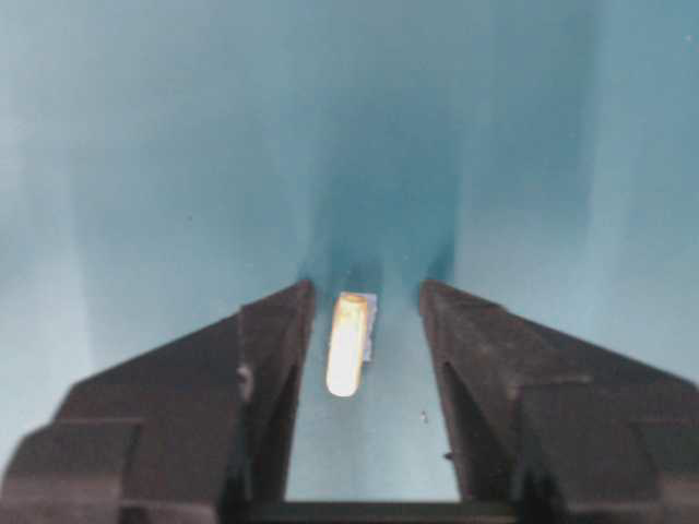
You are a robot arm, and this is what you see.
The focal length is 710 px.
physical length of the rod:
2.6 cm
the rod located at [347, 342] to the table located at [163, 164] straight line:
5.8 cm
the table camera range:
15.9 cm
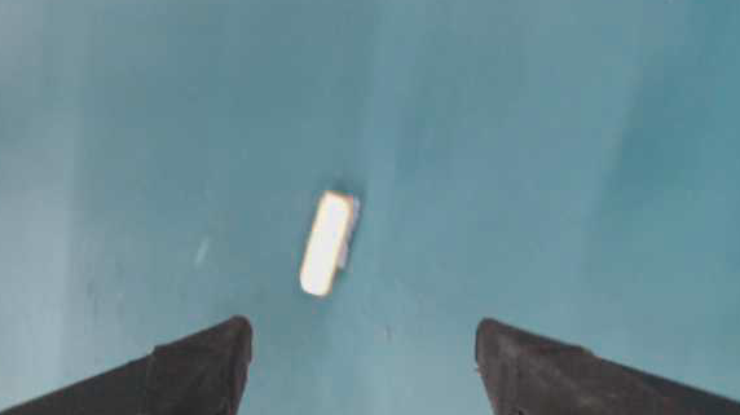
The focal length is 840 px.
the rod camera range:
20.8 cm
